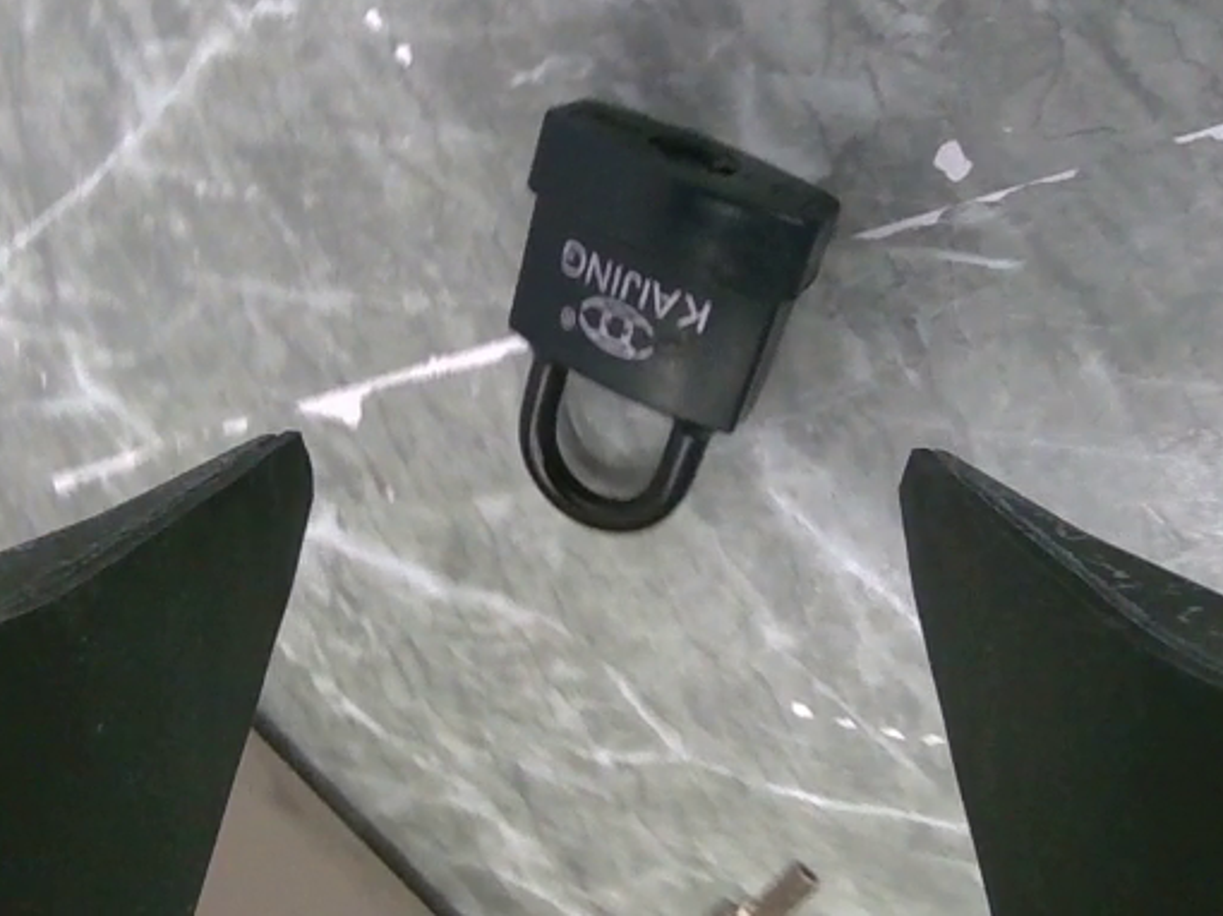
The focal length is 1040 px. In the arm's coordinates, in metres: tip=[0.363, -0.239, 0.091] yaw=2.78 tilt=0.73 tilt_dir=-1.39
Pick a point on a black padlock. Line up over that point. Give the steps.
Black padlock: pixel (682, 233)
Spot straight below the gripper: (726, 376)
Error right in the image ~ -0.008 m
Error up in the image ~ 0.027 m
Image right, in the arm's axes = (cos(yaw), sin(yaw)) = (cos(2.78), sin(2.78)) = (-0.935, 0.354)
Image up, in the arm's axes = (-sin(yaw), cos(yaw)) = (-0.354, -0.935)
Move = error right * image right + error up * image up = -0.008 * (-0.935, 0.354) + 0.027 * (-0.354, -0.935) = (-0.002, -0.028) m
Goal = tip + move = (0.363, -0.239) + (-0.002, -0.028) = (0.361, -0.267) m
Distance to move = sqrt((-0.002)**2 + (-0.028)**2) = 0.028 m
Lined up to begin with (within 0.02 m)? 0.028 >= 0.02, so no
